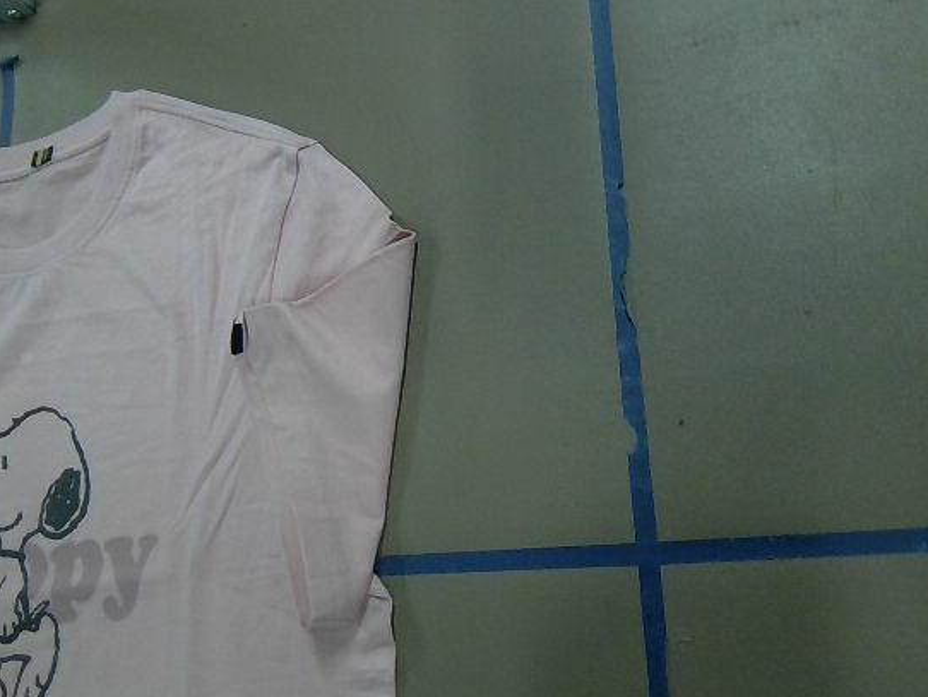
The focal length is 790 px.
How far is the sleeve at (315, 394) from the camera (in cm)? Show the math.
True size ≈ 22.5 cm
Edges: (292, 587), (343, 167)
Apparent size = √((343 − 292)² + (587 − 167)²) = 423 px
Depth = focal length × true size ÷ apparent size = 790 × 22.5 ÷ 423 = 42.0 cm
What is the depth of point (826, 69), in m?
0.373
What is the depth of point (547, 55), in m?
0.419
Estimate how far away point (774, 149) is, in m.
0.373
